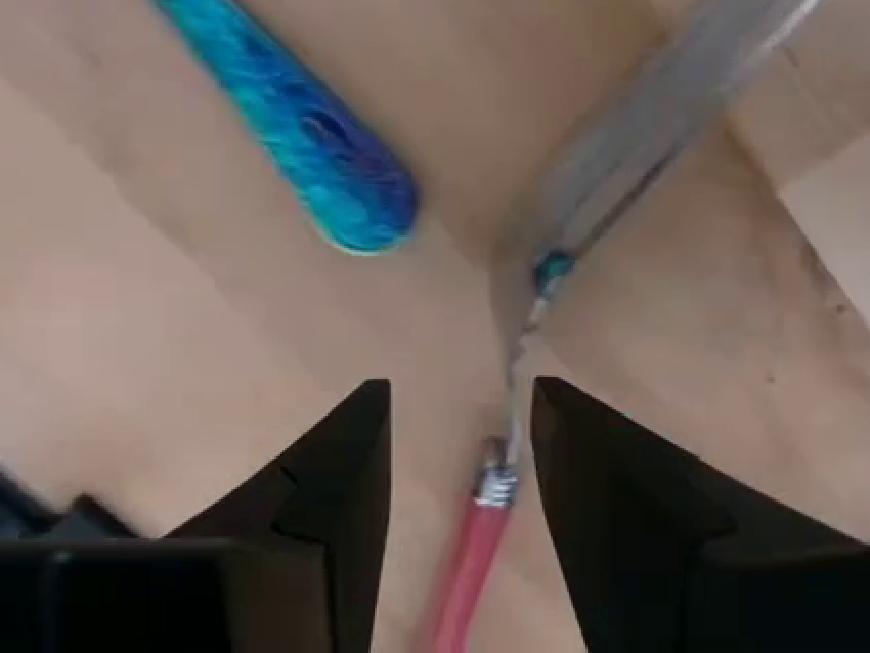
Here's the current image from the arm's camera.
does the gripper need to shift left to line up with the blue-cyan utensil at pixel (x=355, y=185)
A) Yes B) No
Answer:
A
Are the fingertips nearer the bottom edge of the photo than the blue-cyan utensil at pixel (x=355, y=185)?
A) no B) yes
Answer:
B
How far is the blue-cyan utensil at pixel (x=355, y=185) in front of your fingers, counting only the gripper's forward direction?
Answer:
1.0cm
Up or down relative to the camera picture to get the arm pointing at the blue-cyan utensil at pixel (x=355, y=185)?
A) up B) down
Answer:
A
